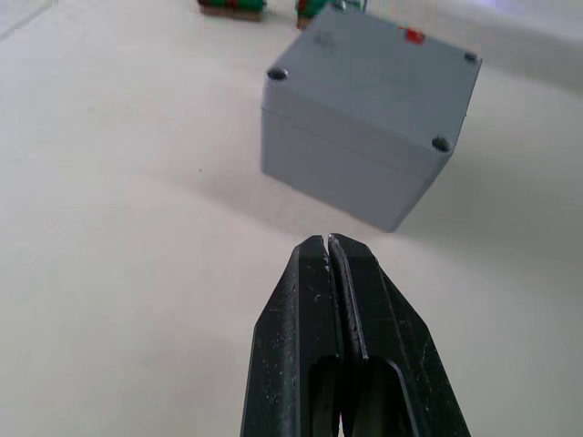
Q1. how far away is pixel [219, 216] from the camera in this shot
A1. Its depth is about 6.7 in.

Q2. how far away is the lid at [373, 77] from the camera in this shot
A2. Its depth is about 5.9 in.

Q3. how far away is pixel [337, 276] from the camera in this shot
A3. Its depth is about 3.0 in.

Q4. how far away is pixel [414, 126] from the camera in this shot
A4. Its depth is about 5.3 in.

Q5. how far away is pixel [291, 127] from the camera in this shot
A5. Its depth is about 5.9 in.

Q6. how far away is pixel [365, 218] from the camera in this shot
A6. Its depth is about 7.0 in.

